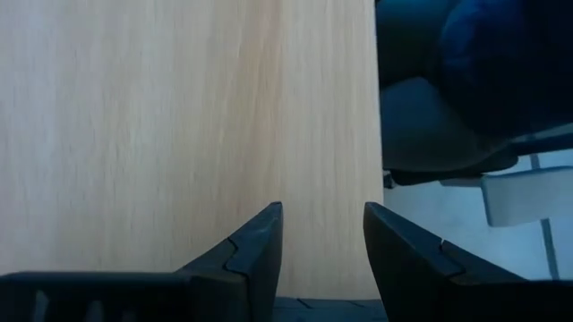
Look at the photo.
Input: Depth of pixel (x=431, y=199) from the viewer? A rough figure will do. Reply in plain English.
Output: The z-distance from the camera to pixel (x=431, y=199) is 115 cm.
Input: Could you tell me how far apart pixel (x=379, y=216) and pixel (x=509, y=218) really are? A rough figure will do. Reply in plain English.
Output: The 3D distance between pixel (x=379, y=216) and pixel (x=509, y=218) comes to 53 cm.
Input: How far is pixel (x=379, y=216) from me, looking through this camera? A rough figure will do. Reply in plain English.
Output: Pixel (x=379, y=216) has a depth from the camera of 9 cm.
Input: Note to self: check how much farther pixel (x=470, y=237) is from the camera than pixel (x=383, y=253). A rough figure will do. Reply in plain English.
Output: Relative to pixel (x=383, y=253), pixel (x=470, y=237) is further back by 112 cm.
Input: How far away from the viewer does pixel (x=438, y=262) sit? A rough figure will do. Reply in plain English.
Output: Measured from the camera, pixel (x=438, y=262) is 6 cm away.
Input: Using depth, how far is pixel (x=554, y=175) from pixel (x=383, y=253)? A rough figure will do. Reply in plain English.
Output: The 3D distance between pixel (x=554, y=175) and pixel (x=383, y=253) comes to 62 cm.
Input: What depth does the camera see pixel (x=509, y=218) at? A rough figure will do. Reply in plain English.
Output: The range from the camera to pixel (x=509, y=218) is 48 cm.
